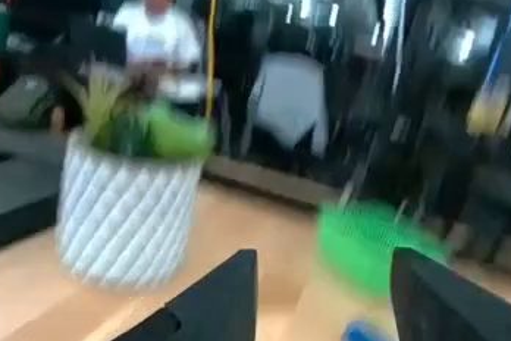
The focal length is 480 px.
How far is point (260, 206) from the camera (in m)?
0.788
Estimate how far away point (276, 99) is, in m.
3.134
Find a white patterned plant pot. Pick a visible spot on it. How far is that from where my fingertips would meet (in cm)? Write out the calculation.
Where the fingertips would meet: pixel (318, 273), depth ≈ 11.0 cm
White patterned plant pot: pixel (128, 197), depth ≈ 42.7 cm
Ahead = object depth - fingertip depth = 42.7 - 11.0 = 31.7 cm
Right of the fingertips ≈ -14.1 cm
Down from the fingertips ≈ -1.2 cm
Total distance = √(ahead² + right² + down²) = √(31.7² + (-14.1)² + (-1.2)²) = 34.7 cm
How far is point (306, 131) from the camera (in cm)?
315.1
